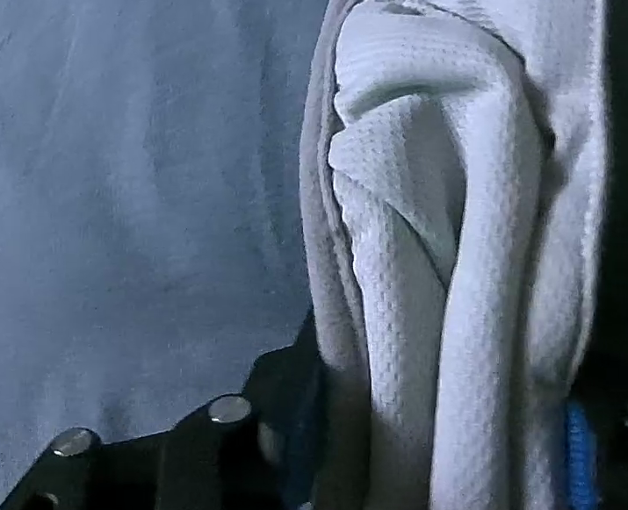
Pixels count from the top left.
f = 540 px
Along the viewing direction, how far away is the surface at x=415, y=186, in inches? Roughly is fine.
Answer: 4
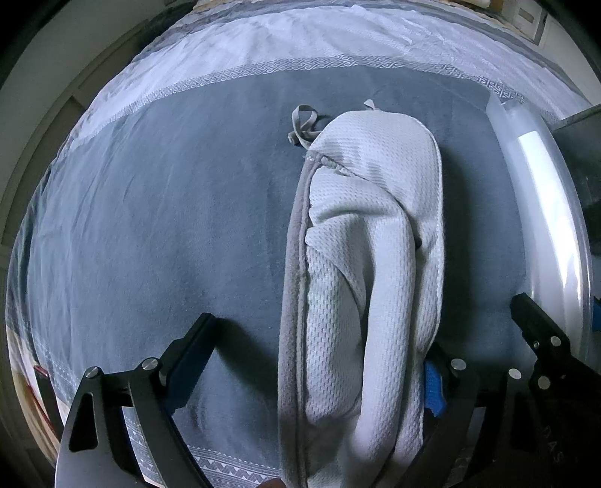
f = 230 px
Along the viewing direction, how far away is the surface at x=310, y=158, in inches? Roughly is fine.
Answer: 5
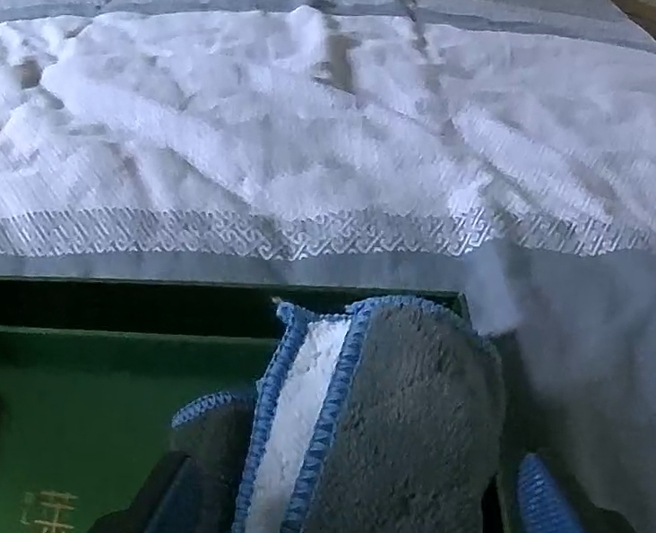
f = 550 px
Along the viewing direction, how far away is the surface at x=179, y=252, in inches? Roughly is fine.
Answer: 10
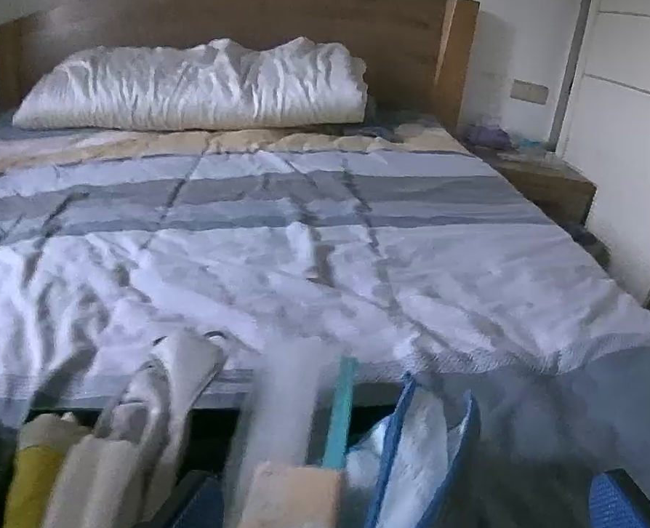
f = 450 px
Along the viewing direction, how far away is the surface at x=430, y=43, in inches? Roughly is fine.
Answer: 58
